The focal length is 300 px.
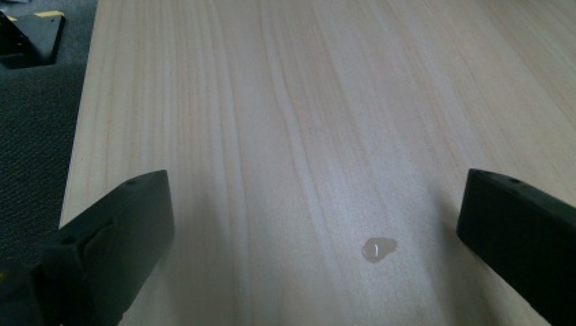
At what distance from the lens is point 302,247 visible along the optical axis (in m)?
0.093

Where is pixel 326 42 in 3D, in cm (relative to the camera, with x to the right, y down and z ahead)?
(1.8, -5.6, 13.5)

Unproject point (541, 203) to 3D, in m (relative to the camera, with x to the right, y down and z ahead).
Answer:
(0.053, 0.008, 0.060)

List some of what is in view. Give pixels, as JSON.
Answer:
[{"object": "water drop", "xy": [378, 249]}]

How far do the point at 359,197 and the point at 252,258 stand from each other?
0.041m

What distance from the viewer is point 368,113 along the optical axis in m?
0.117

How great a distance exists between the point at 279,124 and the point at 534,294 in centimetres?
8.7

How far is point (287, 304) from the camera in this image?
8.5 centimetres

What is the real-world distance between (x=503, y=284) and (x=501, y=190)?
39 mm

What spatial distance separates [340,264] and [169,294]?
0.052 meters

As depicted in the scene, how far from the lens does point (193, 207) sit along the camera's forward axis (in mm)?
99

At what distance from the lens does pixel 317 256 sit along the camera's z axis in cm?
9.2

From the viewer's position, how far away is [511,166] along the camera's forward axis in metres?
0.105

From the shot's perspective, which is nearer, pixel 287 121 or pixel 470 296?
pixel 470 296

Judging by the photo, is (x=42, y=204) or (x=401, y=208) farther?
(x=42, y=204)

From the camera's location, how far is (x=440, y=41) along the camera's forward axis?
0.443ft

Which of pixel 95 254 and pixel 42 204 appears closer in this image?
pixel 95 254

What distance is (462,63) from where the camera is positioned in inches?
5.06
